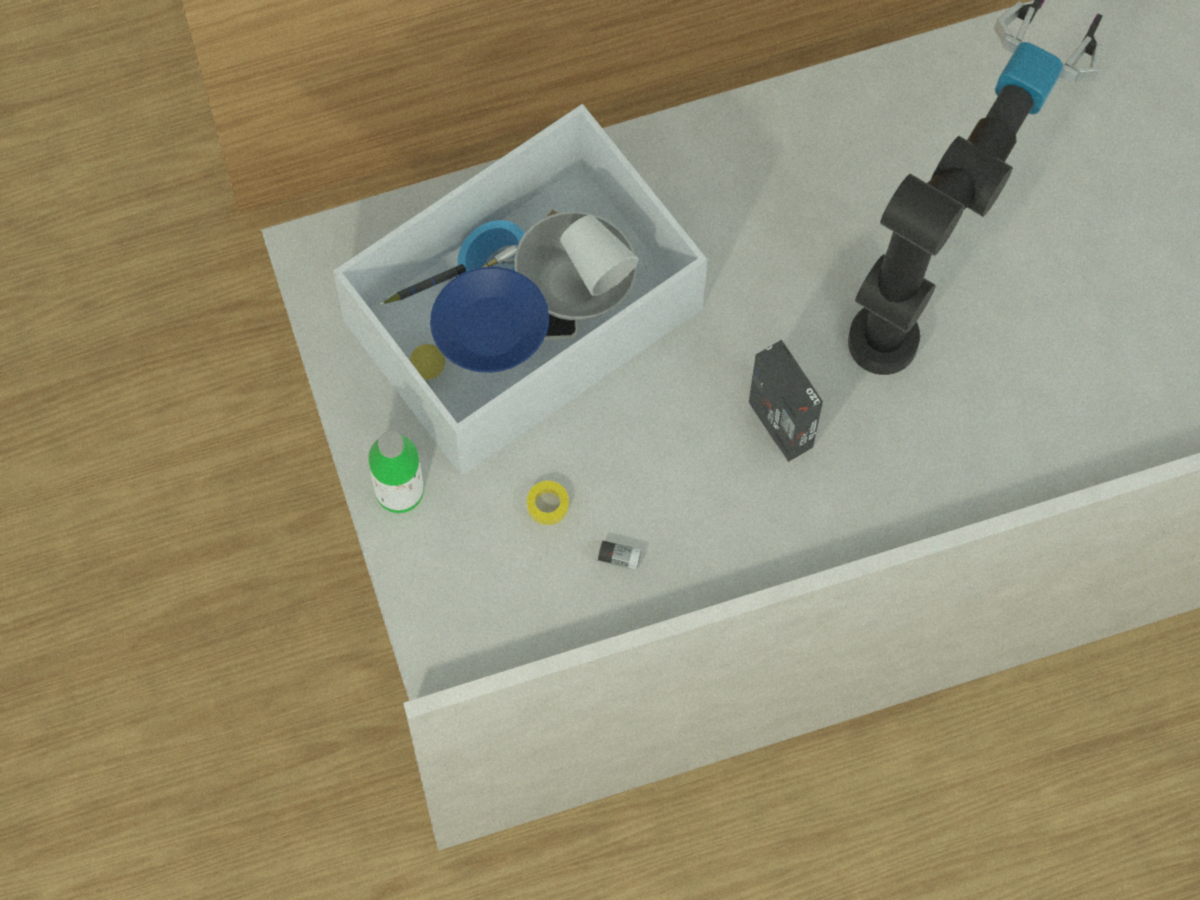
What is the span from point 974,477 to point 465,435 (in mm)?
651

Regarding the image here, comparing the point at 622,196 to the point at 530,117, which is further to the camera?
the point at 530,117

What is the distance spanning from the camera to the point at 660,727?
13.875 ft

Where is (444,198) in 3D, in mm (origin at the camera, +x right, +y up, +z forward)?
(-193, 312, 3890)

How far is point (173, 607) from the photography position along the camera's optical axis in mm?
4626

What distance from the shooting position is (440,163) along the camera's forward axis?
4853 millimetres

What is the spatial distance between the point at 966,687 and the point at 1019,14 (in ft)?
3.83

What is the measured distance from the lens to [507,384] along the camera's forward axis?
157.09 inches

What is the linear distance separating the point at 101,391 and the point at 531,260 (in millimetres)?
1039

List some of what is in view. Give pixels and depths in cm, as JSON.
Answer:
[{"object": "plug", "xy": [502, 256], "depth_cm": 391.4}, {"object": "cup", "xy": [597, 254], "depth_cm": 386.9}]

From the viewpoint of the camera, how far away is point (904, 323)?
12.541ft

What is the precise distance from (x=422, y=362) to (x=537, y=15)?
0.78 m

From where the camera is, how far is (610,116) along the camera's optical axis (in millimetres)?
4880

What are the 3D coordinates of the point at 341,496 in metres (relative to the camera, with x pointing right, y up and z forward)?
(-0.385, -0.069, 4.681)

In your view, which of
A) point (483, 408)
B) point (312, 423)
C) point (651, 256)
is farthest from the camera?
point (312, 423)

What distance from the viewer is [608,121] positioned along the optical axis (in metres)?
4.88

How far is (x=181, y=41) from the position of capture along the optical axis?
491.8 cm

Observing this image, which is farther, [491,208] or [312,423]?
[312,423]
